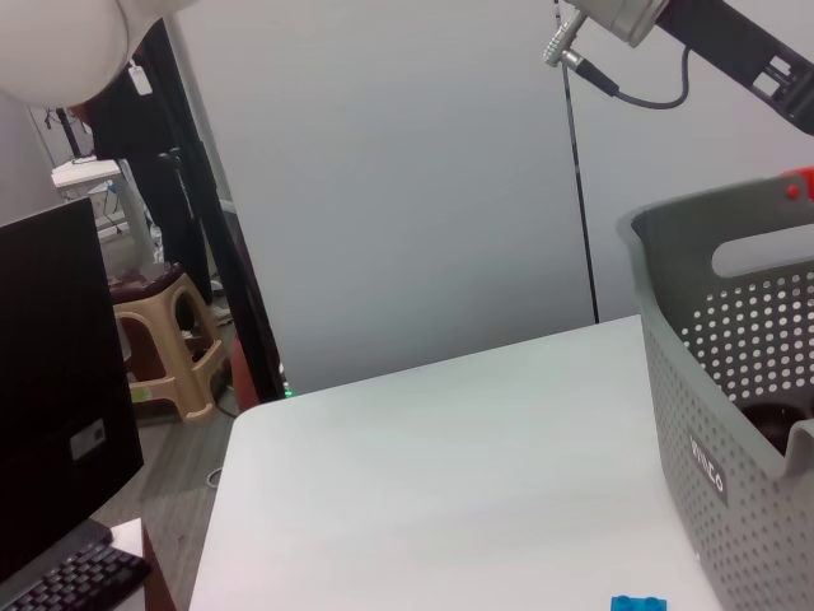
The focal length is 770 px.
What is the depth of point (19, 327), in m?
0.788
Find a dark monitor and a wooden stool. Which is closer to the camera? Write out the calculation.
Dark monitor: at (69, 435), depth ~ 88.0 cm
Wooden stool: at (168, 372), depth ~ 264.3 cm
Comparison: 88.0 < 264.3
Answer: dark monitor
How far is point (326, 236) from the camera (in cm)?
89.8
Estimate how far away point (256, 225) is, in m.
0.895
